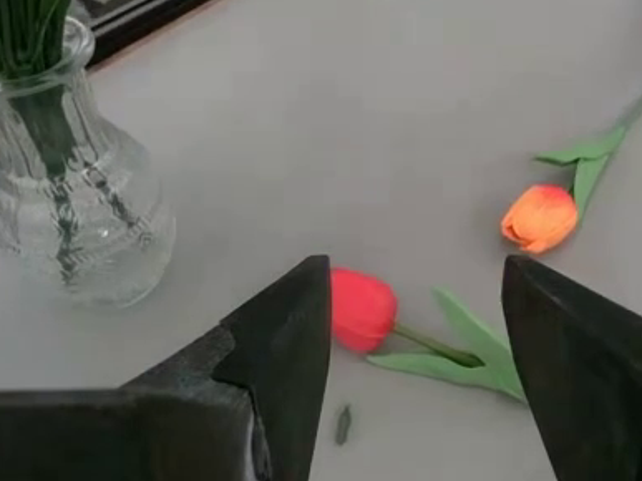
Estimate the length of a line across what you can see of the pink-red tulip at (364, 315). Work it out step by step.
Actual size ≈ 3.8 cm
Endpoints: (364, 274), (364, 354)
Size in the image = 354 - 274 = 80 px
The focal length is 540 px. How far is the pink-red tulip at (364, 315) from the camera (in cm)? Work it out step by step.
Distance = focal length · actual size / size in the image = 540 · 3.8 / 80 = 25.6 cm
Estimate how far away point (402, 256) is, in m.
0.307
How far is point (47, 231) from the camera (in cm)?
22.1
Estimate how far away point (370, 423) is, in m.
0.243
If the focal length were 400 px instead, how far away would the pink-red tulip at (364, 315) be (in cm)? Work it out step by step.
Distance = focal length · actual size / size in the image = 400 · 3.8 / 80 = 19.0 cm
